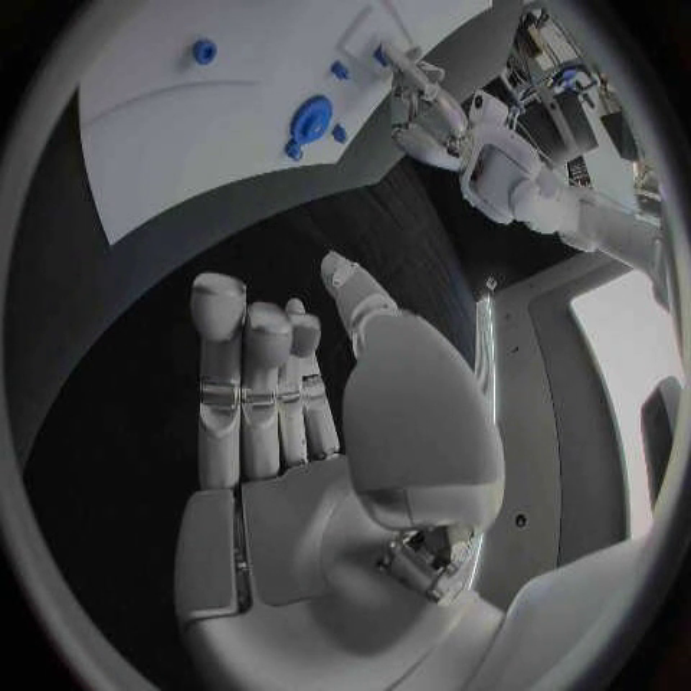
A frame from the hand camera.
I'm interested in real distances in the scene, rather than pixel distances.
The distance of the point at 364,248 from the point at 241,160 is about 0.96 m.
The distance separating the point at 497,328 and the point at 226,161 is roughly 2.85 m.
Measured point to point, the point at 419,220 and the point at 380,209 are 0.70 m apart.
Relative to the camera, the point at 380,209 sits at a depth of 1.24 m.
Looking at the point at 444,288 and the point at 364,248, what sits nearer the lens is the point at 364,248.
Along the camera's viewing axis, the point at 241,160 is 0.17 m out.
